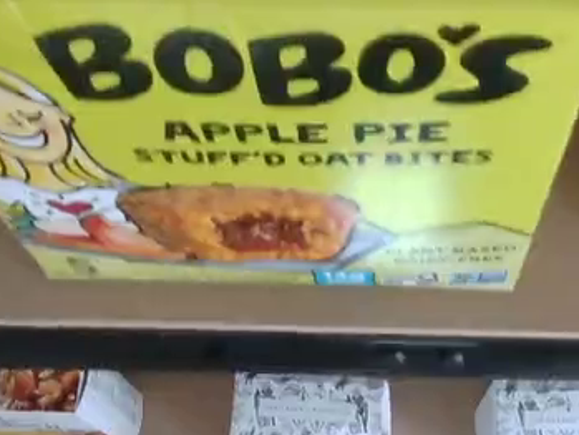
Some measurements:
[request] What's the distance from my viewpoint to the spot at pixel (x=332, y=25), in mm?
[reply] Roughly 199 millimeters from the viewpoint.
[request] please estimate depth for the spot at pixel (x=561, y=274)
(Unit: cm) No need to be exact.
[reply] 33 centimeters from the camera.
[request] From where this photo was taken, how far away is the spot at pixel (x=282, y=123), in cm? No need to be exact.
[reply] I'd estimate 23 centimeters.
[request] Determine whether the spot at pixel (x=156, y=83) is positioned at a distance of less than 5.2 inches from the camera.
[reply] No
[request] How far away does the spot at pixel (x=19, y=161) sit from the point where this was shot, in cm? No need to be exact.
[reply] That's 26 centimeters.
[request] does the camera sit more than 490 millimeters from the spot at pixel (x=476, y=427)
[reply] Yes
